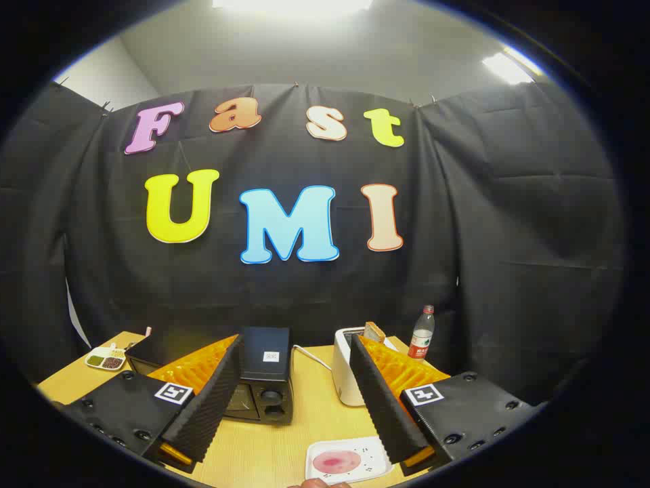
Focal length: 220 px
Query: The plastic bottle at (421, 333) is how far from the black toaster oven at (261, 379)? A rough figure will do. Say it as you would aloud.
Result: Forty-two centimetres
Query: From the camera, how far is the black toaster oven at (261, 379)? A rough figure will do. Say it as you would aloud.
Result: Twenty-six centimetres
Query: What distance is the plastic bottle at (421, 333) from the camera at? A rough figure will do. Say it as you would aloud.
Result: Forty-nine centimetres
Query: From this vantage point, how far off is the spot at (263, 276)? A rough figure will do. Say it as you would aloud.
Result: Seventy-one centimetres
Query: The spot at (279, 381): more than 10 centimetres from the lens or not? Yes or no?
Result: Yes
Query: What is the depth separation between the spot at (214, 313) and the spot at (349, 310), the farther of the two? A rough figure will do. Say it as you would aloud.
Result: Twelve centimetres
